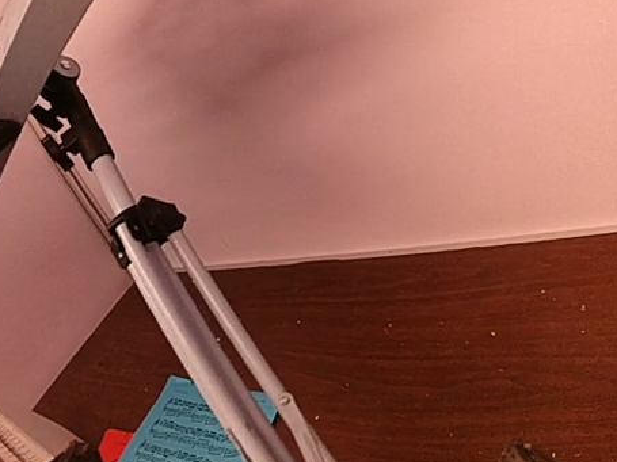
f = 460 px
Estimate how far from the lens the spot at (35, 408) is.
Its depth is about 72.4 centimeters.
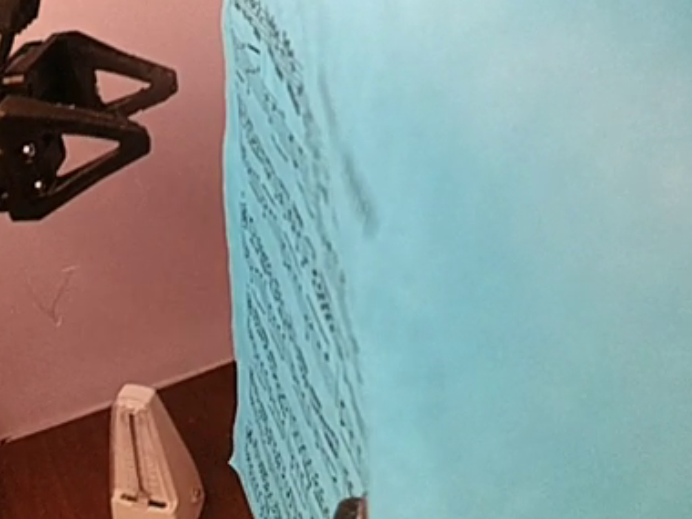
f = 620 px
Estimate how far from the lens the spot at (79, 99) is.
Its depth is about 34.1 centimeters.
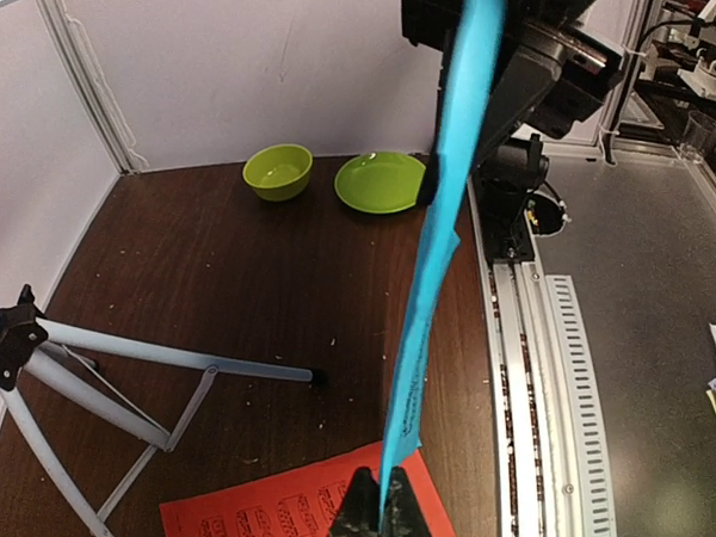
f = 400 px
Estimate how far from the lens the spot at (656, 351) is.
Its depth is about 40.9 centimeters.
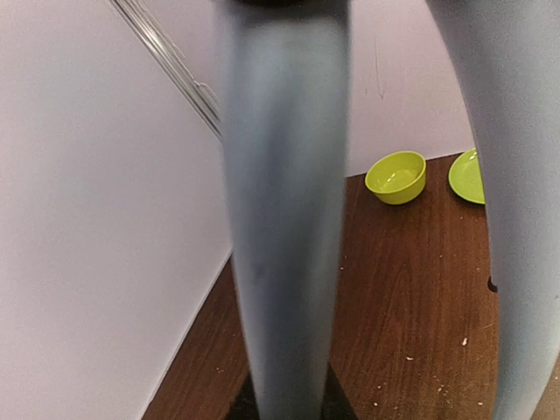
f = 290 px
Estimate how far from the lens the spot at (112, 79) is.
Its depth is about 54.4 centimeters.
